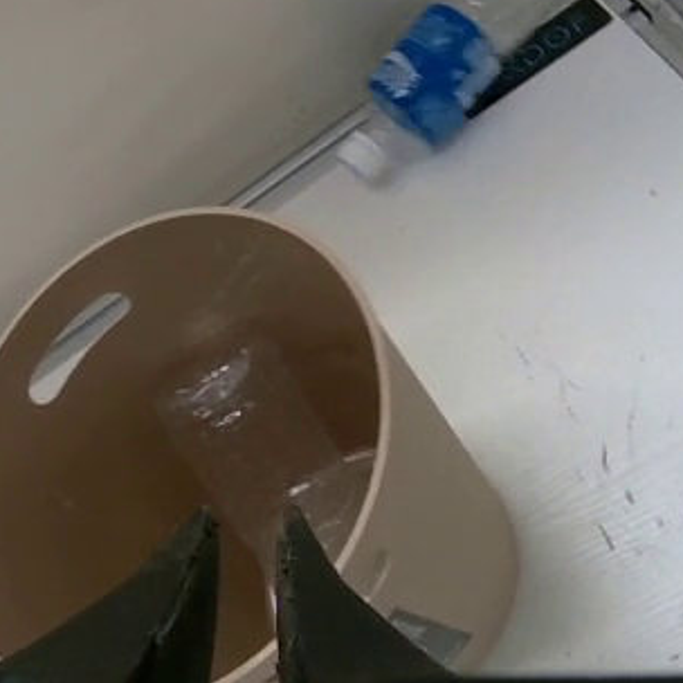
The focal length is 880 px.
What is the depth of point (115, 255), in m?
0.367
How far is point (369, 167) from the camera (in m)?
0.621
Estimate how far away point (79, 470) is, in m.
0.410
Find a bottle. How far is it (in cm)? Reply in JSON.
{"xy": [425, 88], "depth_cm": 56.4}
